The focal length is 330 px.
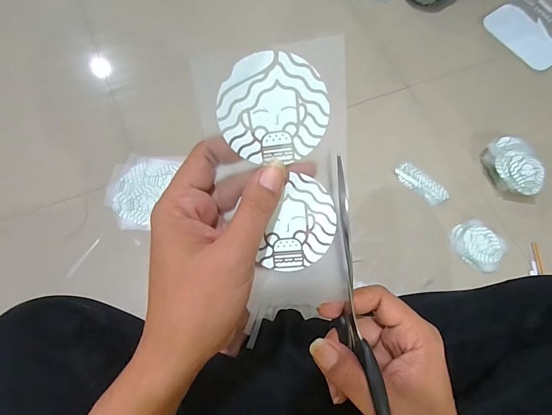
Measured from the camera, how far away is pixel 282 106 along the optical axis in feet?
0.676

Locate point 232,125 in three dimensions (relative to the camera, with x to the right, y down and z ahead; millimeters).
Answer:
(-27, -51, 206)

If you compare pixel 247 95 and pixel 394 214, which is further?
pixel 394 214

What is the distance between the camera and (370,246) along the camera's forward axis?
61.1 cm

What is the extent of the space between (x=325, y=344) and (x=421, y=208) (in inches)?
19.46

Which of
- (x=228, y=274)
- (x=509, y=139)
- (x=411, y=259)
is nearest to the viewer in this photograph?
(x=228, y=274)

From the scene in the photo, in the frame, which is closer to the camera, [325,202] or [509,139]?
[325,202]

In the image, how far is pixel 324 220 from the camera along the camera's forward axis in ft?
0.741

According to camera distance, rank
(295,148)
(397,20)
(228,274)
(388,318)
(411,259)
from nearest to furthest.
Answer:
(228,274) < (295,148) < (388,318) < (411,259) < (397,20)

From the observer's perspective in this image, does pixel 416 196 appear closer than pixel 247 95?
No

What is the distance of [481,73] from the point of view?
793 millimetres

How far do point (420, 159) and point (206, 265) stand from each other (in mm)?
613

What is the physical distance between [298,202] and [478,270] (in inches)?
21.16

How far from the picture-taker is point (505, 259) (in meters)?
0.629

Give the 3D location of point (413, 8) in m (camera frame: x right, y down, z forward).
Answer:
(0.352, -0.507, 0.855)

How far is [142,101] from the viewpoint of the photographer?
721 mm

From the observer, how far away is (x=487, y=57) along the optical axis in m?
0.808

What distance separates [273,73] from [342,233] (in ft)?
0.361

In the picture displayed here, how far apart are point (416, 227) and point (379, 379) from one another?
1.514ft

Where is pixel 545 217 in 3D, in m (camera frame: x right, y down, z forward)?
(0.551, 0.020, 0.682)

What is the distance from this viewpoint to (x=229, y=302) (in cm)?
19.4

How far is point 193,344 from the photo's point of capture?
190 mm

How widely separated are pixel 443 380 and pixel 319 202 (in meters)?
0.156
